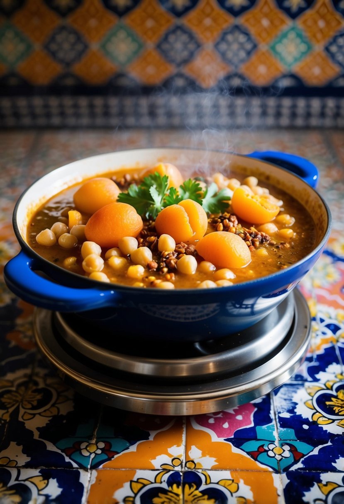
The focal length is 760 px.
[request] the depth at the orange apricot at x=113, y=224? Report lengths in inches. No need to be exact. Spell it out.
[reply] Twenty-two inches.
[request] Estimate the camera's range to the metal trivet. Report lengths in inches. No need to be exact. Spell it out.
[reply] Twenty-one inches.
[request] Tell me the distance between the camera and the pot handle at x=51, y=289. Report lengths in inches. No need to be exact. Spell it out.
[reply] Twenty inches.
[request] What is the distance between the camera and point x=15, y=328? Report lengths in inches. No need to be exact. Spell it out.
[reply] Twenty-six inches.
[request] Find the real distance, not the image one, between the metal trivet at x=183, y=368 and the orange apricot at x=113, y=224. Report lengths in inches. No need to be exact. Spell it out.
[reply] Five inches.
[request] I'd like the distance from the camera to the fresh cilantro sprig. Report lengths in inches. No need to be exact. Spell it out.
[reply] Twenty-three inches.
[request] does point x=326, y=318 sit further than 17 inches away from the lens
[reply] Yes.
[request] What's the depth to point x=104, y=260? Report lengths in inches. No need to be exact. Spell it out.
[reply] Twenty-two inches.
